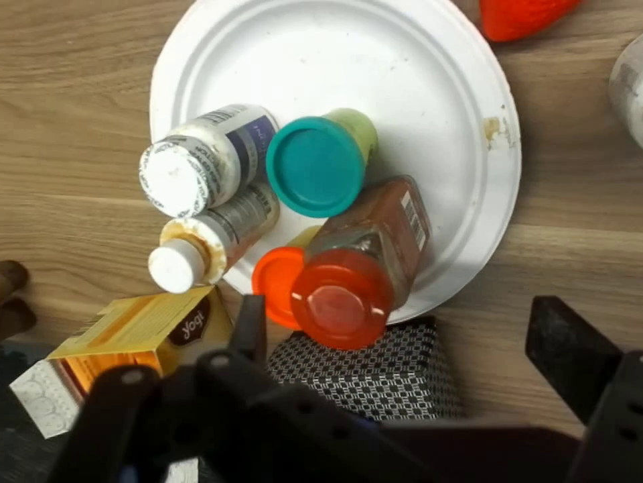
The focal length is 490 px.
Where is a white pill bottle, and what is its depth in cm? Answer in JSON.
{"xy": [210, 151], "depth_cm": 23.9}
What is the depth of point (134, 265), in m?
0.399
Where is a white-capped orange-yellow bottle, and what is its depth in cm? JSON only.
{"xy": [227, 231], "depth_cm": 26.4}
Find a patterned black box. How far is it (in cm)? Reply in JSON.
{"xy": [371, 376], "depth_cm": 28.2}
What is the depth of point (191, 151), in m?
0.230
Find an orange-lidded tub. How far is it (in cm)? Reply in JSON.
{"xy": [275, 278], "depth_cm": 28.2}
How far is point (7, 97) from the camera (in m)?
0.369
